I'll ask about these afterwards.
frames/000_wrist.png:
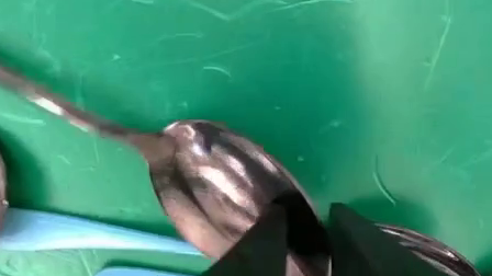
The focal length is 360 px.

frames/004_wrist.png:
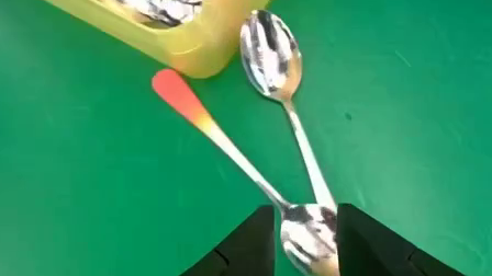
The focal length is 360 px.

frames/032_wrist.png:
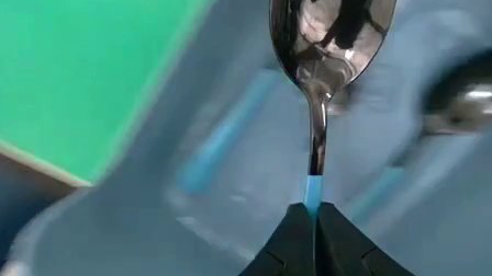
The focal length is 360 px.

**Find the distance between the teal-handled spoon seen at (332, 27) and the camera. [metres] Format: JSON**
{"estimate_m": 0.104}

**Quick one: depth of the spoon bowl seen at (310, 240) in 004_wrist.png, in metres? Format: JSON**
{"estimate_m": 0.177}

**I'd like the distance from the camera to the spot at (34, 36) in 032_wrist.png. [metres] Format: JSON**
{"estimate_m": 0.266}

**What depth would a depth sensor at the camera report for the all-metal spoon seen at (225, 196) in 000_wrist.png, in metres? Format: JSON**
{"estimate_m": 0.106}

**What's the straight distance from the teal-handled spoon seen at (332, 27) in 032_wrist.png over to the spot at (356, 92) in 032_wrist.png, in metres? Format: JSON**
{"estimate_m": 0.128}

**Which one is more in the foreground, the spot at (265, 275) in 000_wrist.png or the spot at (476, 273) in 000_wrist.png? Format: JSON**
{"estimate": "spot at (265, 275) in 000_wrist.png"}

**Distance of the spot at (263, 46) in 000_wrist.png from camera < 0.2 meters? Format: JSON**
{"estimate": true}

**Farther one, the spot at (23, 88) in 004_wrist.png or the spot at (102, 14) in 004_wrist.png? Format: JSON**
{"estimate": "spot at (23, 88) in 004_wrist.png"}

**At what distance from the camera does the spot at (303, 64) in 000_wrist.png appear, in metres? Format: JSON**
{"estimate_m": 0.112}

